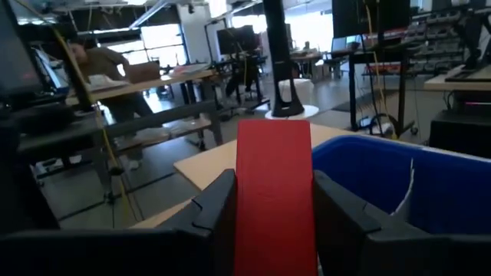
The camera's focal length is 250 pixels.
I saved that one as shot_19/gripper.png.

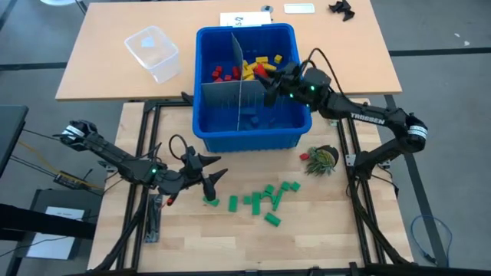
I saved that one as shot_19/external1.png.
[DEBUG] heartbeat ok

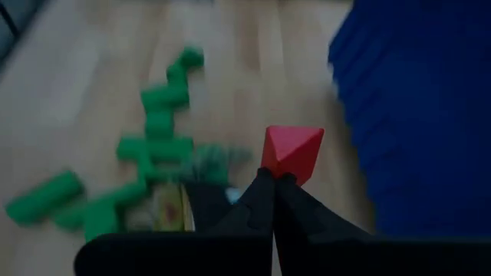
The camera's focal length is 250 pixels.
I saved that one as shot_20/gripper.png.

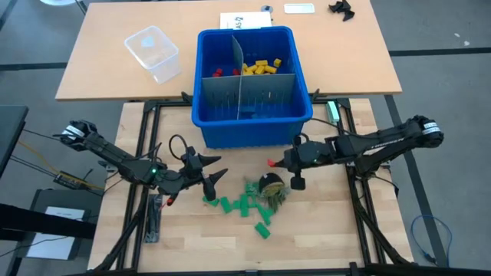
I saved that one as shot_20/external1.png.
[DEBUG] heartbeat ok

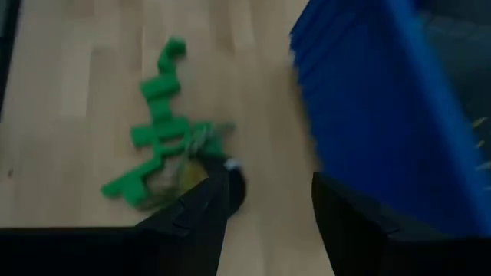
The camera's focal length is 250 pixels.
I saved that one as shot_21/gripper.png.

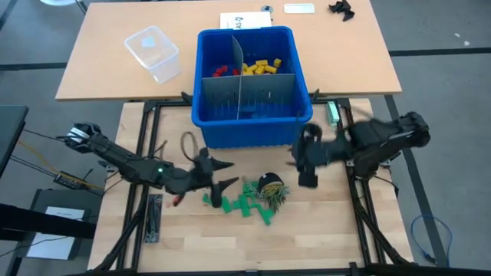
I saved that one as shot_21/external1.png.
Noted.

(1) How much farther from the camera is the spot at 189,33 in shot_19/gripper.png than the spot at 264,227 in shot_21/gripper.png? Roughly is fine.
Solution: 473cm
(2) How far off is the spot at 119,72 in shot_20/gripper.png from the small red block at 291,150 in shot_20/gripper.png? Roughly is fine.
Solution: roughly 36cm
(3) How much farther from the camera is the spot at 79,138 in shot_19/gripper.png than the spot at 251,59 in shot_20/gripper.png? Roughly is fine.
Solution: 39cm
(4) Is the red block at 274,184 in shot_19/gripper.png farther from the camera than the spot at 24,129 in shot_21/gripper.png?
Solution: no
